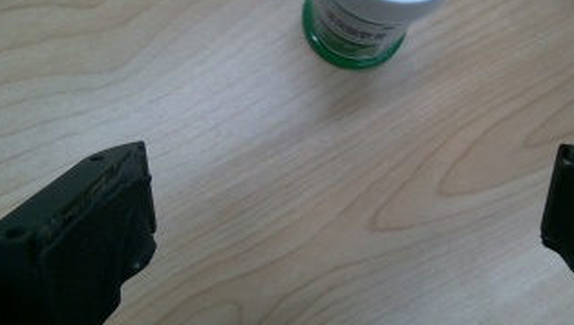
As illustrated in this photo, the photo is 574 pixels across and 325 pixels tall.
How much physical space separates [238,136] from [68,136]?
0.06 metres

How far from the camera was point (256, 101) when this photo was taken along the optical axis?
0.14 m

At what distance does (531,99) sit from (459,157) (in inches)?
1.48

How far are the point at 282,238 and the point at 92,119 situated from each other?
0.256 ft

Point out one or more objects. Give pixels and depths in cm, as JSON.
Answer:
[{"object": "green label", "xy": [353, 35], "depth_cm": 11.7}]

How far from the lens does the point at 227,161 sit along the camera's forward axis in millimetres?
141

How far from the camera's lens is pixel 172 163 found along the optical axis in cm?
14.0

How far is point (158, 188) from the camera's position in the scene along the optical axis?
5.49 inches

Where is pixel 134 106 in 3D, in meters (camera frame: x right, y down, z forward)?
(-0.053, -0.020, 0.141)

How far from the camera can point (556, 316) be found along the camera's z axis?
0.461 feet

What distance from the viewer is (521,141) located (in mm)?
145

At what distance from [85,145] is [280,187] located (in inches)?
2.71

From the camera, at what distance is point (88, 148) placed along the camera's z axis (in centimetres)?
14.0

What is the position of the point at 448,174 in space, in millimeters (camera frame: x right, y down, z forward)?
(60, 4, 143)

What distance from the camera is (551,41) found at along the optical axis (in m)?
0.15
